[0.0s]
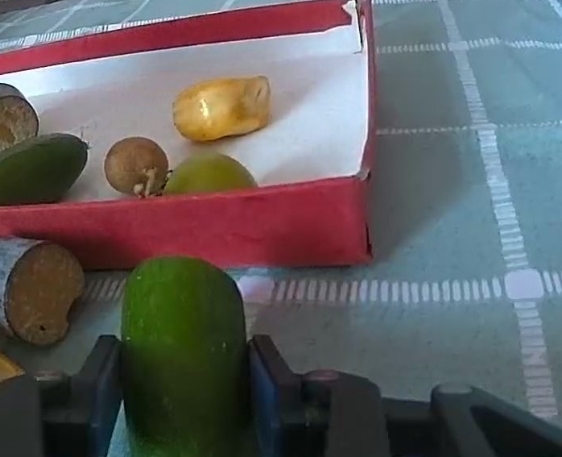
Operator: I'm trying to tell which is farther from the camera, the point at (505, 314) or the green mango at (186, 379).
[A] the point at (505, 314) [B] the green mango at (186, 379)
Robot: [A]
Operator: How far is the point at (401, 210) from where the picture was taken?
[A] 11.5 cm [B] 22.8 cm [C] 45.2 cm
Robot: [B]
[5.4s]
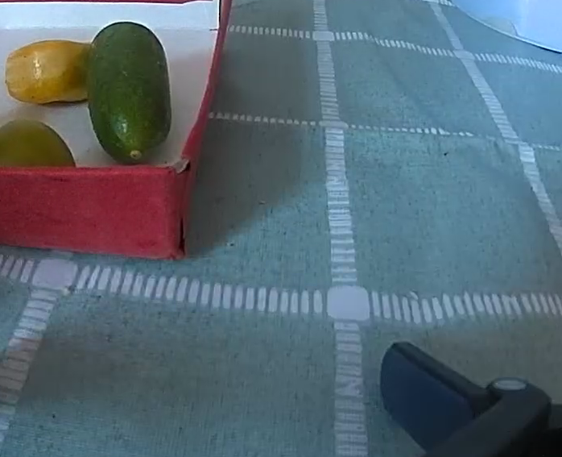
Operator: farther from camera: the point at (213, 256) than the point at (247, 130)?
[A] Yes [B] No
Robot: [B]
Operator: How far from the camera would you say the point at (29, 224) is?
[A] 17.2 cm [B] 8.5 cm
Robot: [A]
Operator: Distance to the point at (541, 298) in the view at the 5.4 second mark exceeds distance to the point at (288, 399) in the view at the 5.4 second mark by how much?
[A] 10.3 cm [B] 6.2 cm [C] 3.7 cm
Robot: [C]
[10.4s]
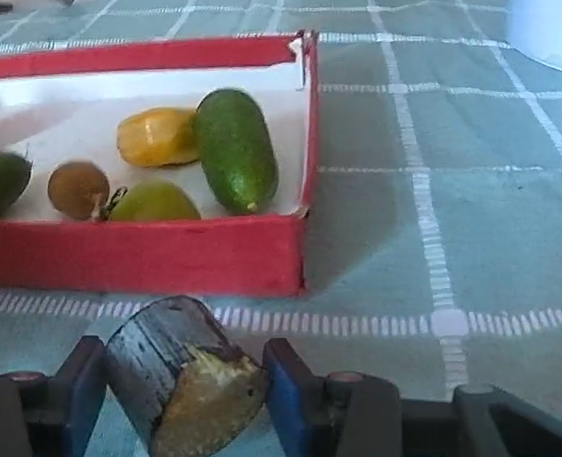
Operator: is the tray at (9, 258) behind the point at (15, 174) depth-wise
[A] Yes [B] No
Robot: [B]
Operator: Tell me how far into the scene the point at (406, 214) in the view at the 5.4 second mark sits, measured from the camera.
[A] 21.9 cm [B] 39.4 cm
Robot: [A]
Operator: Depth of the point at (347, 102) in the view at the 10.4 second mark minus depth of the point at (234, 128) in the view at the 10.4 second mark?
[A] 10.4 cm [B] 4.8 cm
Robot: [A]
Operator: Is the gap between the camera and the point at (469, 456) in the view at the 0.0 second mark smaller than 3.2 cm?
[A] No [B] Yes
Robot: [A]
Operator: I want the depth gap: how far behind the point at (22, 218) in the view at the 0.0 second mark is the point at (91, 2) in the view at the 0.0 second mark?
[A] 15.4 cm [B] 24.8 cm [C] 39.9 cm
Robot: [C]
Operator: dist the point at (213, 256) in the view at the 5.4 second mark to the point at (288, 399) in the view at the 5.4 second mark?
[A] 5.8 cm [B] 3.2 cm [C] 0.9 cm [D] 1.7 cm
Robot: [A]
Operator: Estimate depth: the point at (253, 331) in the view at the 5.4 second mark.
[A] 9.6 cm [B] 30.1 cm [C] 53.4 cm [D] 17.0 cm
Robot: [D]
